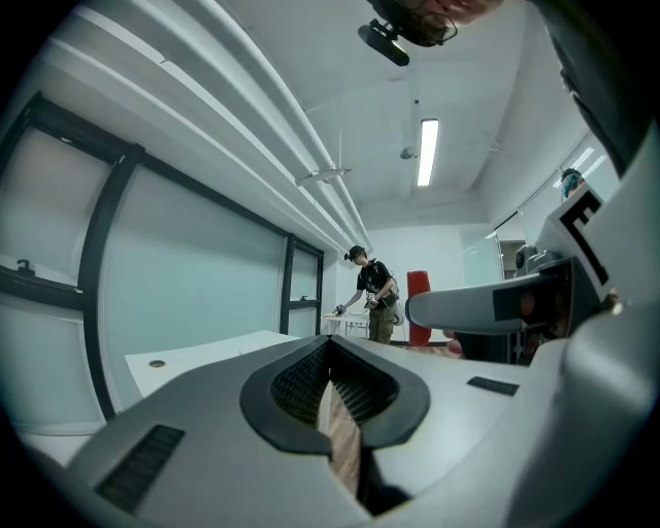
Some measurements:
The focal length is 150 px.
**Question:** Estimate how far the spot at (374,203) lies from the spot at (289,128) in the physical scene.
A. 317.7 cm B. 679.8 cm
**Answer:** A

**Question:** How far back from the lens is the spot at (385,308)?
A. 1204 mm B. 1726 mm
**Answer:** B

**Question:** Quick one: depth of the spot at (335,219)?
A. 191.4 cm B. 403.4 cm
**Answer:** A

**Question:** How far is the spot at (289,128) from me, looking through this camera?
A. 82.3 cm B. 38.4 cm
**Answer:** A

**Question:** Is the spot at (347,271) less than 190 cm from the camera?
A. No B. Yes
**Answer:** A

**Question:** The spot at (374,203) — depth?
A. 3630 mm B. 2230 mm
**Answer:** A

